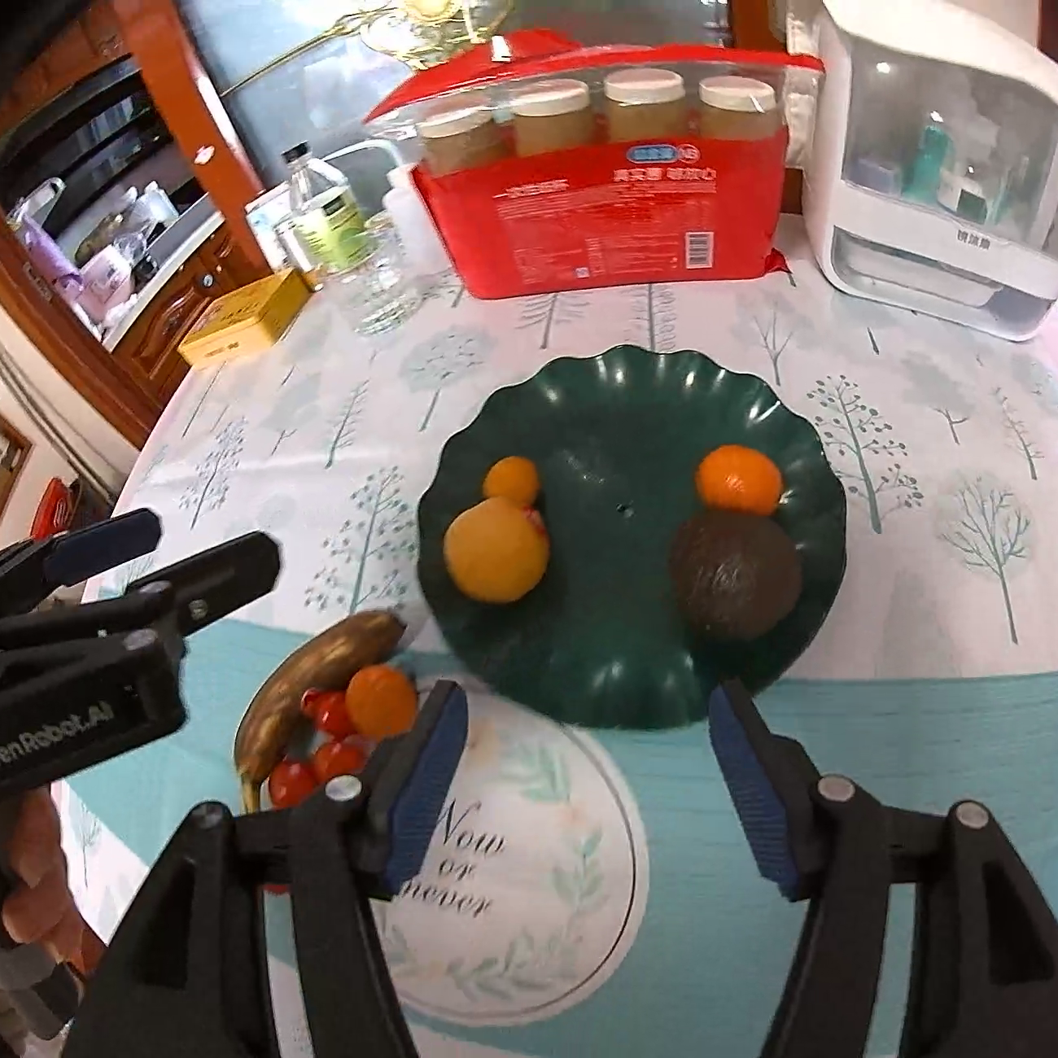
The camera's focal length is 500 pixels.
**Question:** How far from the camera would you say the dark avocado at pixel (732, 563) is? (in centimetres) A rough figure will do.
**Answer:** 21 centimetres.

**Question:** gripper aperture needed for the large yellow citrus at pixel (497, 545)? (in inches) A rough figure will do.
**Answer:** 2 inches.

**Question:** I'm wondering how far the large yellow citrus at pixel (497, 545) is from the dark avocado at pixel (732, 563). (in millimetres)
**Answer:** 110 millimetres.

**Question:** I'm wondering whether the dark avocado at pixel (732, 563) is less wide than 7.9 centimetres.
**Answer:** Yes.

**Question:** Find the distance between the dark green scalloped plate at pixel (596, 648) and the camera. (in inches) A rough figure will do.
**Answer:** 10 inches.

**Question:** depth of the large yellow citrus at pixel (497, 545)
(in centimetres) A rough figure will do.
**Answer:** 24 centimetres.

